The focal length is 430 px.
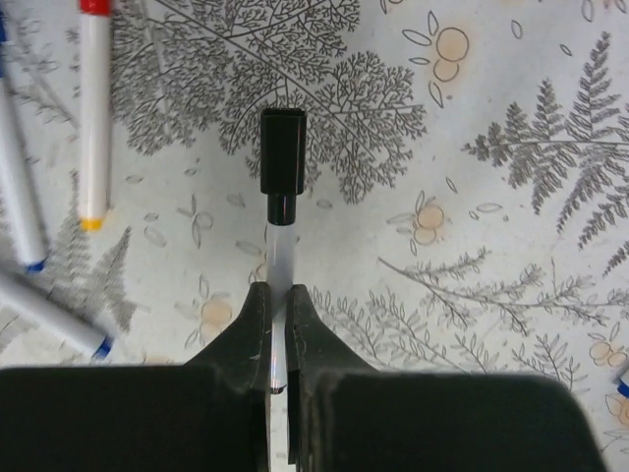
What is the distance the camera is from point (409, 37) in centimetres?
14.0

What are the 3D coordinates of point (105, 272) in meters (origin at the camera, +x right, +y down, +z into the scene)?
(-0.085, 0.015, 0.167)

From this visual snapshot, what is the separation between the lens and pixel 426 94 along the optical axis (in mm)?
147

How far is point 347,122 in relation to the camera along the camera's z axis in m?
0.149

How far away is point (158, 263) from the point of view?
0.546 feet

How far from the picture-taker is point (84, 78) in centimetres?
13.1

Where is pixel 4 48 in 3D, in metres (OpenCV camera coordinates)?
(-0.102, -0.062, 0.132)

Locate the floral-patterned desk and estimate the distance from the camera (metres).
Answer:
(502, 246), 0.172 metres

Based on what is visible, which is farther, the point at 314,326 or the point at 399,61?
the point at 399,61

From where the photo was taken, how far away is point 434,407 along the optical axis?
0.033 m

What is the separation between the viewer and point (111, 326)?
6.98 inches

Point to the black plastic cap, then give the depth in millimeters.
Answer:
(282,149), 117 millimeters

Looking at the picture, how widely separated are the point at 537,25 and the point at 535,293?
0.102 meters

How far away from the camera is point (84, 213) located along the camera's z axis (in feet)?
0.485

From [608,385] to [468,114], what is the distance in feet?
0.490

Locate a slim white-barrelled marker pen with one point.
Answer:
(280, 246)

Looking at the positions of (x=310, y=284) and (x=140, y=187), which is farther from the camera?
(x=310, y=284)

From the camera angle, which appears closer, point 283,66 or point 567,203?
point 283,66

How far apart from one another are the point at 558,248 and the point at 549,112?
54 millimetres

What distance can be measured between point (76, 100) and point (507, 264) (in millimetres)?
173
